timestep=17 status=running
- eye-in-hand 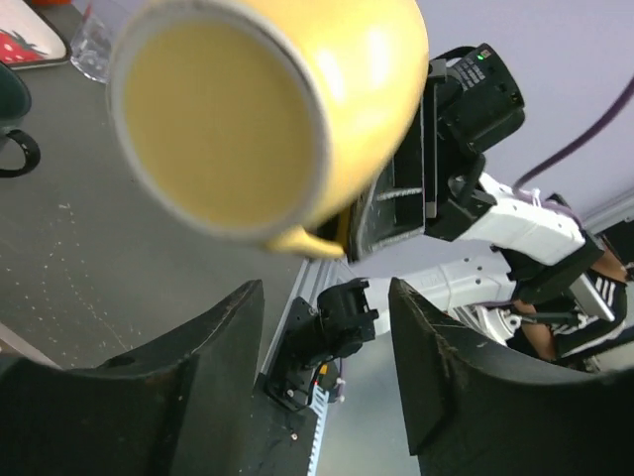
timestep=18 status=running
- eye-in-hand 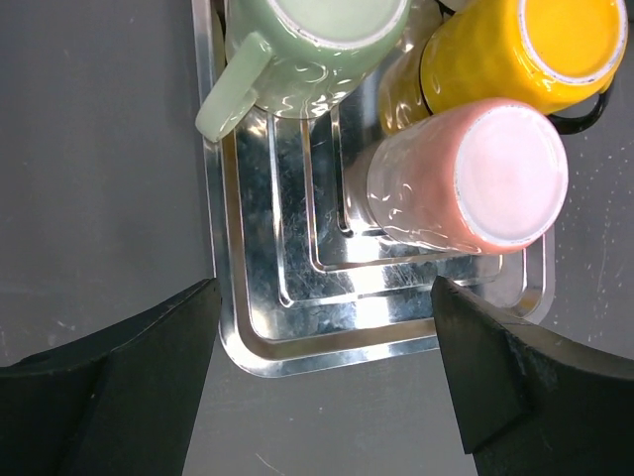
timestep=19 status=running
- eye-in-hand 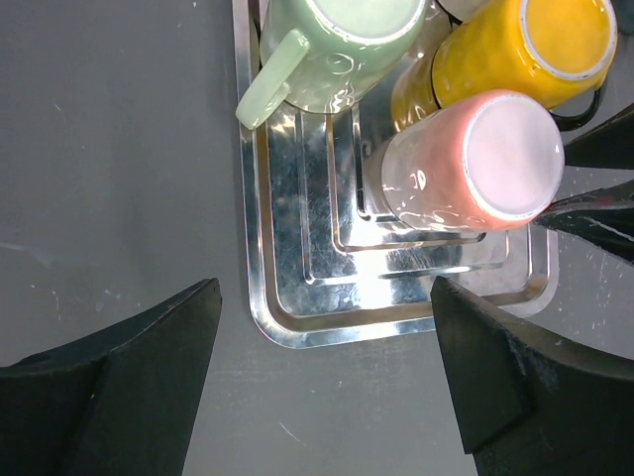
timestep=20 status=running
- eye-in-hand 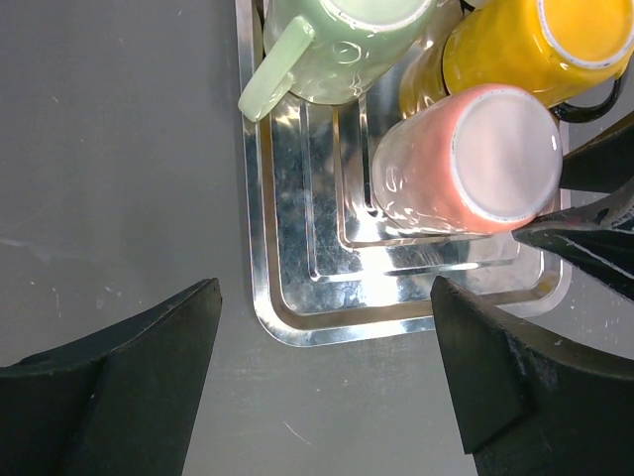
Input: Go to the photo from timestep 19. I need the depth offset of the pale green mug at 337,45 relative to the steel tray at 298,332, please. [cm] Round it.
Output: -8 cm.
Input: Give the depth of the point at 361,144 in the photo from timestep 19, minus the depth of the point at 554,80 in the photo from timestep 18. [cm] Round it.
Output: 9 cm.
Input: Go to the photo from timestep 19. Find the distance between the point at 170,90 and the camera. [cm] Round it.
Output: 26 cm.
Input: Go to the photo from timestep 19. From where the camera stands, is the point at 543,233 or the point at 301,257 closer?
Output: The point at 301,257.
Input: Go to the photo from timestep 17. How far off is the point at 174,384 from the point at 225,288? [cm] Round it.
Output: 51 cm.
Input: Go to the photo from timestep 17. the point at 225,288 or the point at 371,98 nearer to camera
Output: The point at 371,98.
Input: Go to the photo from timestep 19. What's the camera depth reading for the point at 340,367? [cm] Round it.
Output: 29 cm.
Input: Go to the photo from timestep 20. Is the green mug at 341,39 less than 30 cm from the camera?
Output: Yep.
